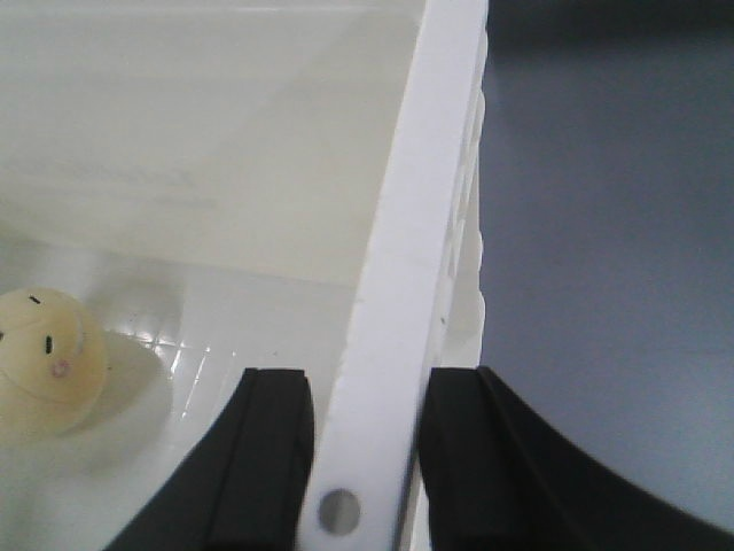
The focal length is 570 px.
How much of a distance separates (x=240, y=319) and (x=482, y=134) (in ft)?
2.009

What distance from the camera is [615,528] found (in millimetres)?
64

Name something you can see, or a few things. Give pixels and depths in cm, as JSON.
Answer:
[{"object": "yellow toy", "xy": [46, 357], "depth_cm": 28.7}]

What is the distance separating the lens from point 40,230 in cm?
38.6

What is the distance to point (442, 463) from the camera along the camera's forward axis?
0.088 m

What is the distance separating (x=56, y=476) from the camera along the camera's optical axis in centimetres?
33.3

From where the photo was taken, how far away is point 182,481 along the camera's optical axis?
7.8 centimetres

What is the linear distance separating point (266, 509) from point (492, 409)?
4.1 centimetres

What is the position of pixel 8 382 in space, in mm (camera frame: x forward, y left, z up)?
(271, 170, -59)

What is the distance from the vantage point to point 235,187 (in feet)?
0.926

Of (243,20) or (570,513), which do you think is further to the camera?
(243,20)

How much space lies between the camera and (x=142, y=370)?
1.161 ft

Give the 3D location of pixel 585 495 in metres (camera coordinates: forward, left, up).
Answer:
(0.071, -0.027, -0.029)

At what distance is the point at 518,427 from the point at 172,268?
33.3cm

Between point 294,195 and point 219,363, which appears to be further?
point 219,363

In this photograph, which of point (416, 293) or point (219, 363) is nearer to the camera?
point (416, 293)

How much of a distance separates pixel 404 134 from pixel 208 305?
280 mm

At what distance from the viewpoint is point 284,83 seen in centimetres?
18.5
